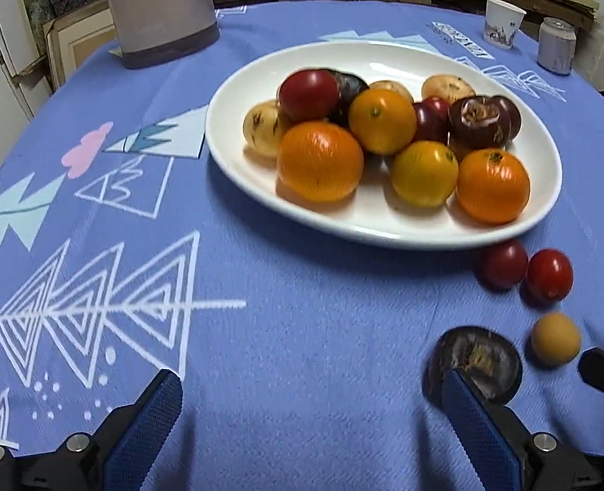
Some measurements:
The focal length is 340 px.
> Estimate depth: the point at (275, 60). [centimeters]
Roughly 27 cm
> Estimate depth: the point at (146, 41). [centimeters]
Roughly 38 cm
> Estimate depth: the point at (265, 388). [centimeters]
Roughly 14 cm
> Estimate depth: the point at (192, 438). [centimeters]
Roughly 12 cm
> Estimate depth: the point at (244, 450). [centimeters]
Roughly 12 cm
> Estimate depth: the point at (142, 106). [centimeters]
Roughly 31 cm
